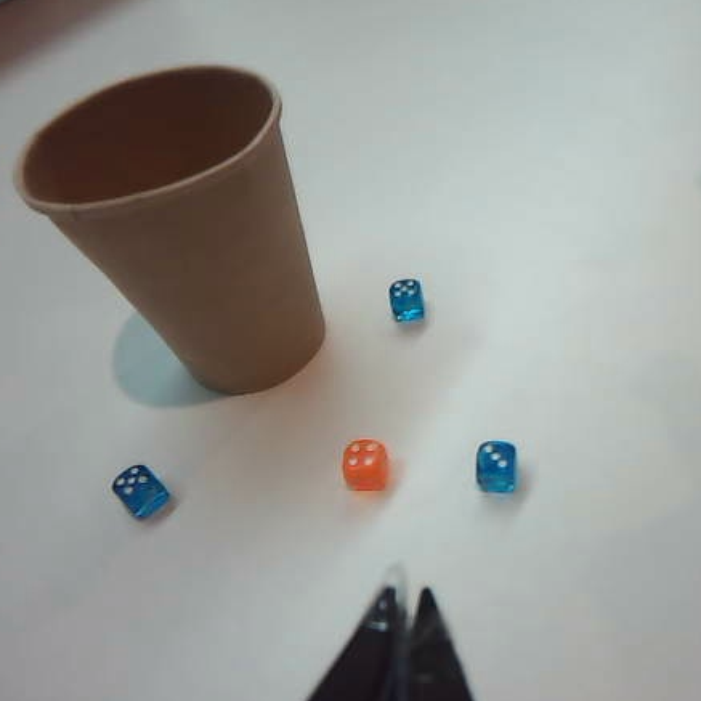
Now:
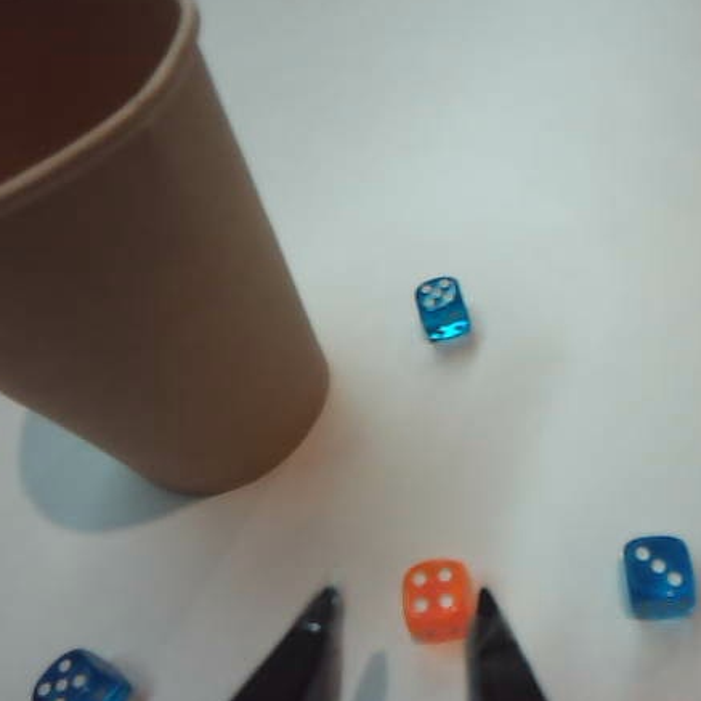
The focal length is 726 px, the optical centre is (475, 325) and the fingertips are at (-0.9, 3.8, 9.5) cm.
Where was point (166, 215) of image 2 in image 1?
[246, 214]
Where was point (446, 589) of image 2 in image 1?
[370, 455]
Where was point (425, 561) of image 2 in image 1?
[361, 440]
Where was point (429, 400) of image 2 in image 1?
[387, 356]
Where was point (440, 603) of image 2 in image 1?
[364, 462]
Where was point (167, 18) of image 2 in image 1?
[265, 105]
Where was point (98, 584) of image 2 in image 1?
[155, 436]
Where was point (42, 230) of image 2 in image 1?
[182, 212]
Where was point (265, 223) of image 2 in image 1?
[299, 226]
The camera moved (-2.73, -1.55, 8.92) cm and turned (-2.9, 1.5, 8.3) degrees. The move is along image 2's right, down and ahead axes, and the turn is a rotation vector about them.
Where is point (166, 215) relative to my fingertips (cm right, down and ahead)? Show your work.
In image 1: (246, 214)
Lens distortion: small
Without the rotation = (246, 214) rotated by (2.9, -1.5, -8.3) degrees = (206, 211)
Parallax in x = 206 - 166 = 40 px
Pixels from centre = 206 - 475 = -269 px
Depth = (focal length * move right - pixels from centre * move ahead) / parallax = (726 * (-2.73) - (-269) * 8.92) / 40 = (-1981.98 - (-2399.48)) / 40 = 417.5 / 40 = 10.4 cm
Right of the camera = (x - centre x) * depth / focal length = (166 - 475) * 10.4 / 726 = -4.4 cm
Down from the camera = (y - centre y) * depth / focal length = (215 - 325) * 10.4 / 726 = -1.6 cm
From the fingertips = (right, down, depth) - fingertips = (-4.4, -1.6, 10.4) - (-0.9, 3.8, 9.5) = (-3.5, -5.4, 0.9) cm
Would closing now pinch that exact spot? no
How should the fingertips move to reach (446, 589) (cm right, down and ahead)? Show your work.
In image 1: (370, 455)
Lens distortion: small
Without the rotation = (370, 455) rotated by (2.9, -1.5, -8.3) degrees = (369, 433)
Parallax in y = 433 - 589 = -156 px
Pixels from centre = 433 - 325 = 108 px
Depth = (focal length * move down - pixels from centre * move ahead) / parallax = (726 * (-1.55) - 108 * 8.92) / (-156) = (-1125.3 - 963.36) / (-156) = -2088.66 / (-156) = 13.4 cm
Right of the camera = (x - centre x) * depth / focal length = (446 - 475) * 13.4 / 726 = -0.5 cm
Down from the camera = (y - centre y) * depth / focal length = (589 - 325) * 13.4 / 726 = 4.9 cm
From the fingertips = (right, down, depth) - fingertips = (-0.5, 4.9, 13.4) - (-0.9, 3.8, 9.5) = (0.4, 1.1, 3.9) cm
Would closing now pinch that exact spot? no
